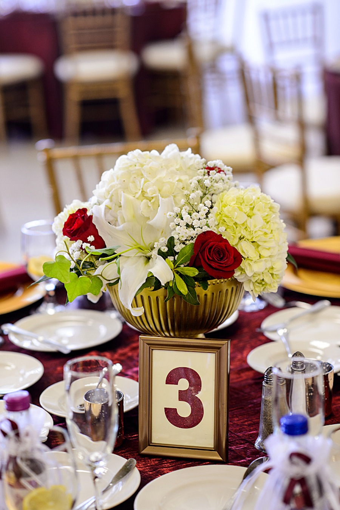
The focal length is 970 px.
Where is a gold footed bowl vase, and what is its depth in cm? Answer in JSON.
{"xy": [182, 310], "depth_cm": 136.7}
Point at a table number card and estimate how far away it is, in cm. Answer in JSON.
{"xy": [184, 398], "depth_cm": 131.4}
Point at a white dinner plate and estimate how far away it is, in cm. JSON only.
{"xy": [67, 330], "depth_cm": 168.9}
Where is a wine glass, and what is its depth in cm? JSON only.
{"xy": [37, 257], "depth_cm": 177.2}
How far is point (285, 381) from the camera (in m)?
1.160
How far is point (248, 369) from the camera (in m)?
1.526
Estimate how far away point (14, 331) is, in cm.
165.2
